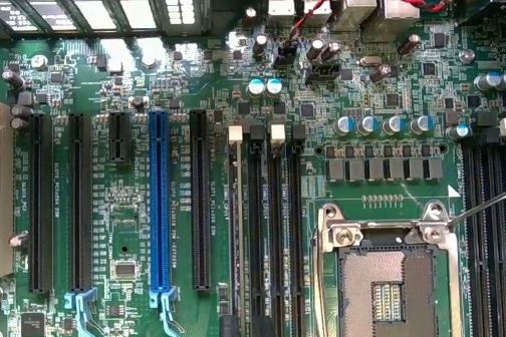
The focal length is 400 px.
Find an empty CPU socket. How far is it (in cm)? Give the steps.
Pixel: (395, 298)
Endpoints: (339, 303), (433, 303)
Apparent size = 433 - 339 = 94 px
Actual size ≈ 4.9 cm
Depth = focal length * actual size / apparent size = 400 * 4.9 / 94 = 20.9 cm
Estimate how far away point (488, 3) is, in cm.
19.1
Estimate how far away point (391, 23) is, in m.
0.191
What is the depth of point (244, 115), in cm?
21.1
